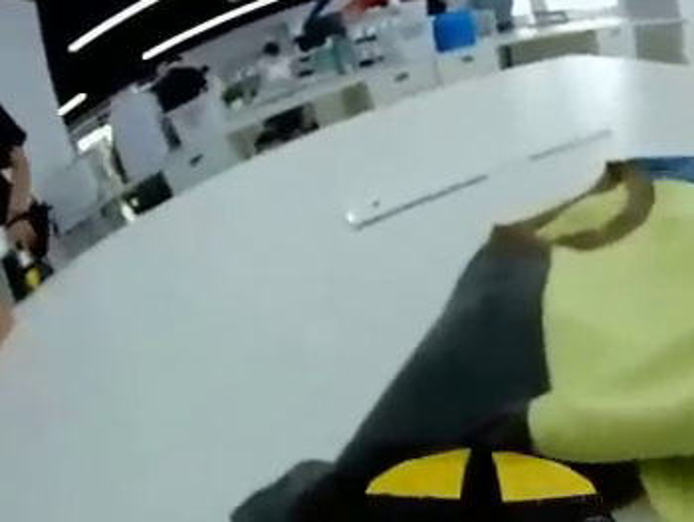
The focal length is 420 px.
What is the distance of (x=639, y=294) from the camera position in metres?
0.160

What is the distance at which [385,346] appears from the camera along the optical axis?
0.221 meters

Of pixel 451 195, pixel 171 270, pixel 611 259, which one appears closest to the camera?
pixel 611 259

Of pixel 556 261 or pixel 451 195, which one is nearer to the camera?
pixel 556 261

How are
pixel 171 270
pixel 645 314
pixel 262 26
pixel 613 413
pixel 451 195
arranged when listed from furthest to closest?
pixel 262 26 > pixel 171 270 > pixel 451 195 > pixel 645 314 > pixel 613 413

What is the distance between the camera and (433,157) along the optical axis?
0.462m

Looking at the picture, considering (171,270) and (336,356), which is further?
(171,270)

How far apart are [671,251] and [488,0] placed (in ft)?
15.395

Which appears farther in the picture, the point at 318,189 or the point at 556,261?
the point at 318,189

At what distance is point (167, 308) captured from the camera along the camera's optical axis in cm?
38.6

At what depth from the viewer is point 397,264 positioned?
287 mm

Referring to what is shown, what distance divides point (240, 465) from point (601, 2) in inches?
216.11

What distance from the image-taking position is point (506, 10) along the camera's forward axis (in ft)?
11.922

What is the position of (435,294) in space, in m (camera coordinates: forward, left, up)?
(0.243, -0.051, -0.020)

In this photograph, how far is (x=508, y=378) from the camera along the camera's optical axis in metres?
0.151

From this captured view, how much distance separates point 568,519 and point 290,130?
499.6 centimetres

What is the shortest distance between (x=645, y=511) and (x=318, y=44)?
21.560 ft

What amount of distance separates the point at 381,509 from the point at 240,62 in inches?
259.85

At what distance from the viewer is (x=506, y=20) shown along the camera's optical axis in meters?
3.593

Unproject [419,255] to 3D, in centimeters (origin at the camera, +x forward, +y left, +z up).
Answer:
(28.8, -5.0, 0.4)

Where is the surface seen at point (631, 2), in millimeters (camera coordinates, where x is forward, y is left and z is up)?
(2968, -2634, 2740)

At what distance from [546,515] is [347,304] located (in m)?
0.206

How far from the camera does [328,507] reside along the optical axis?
0.117 m
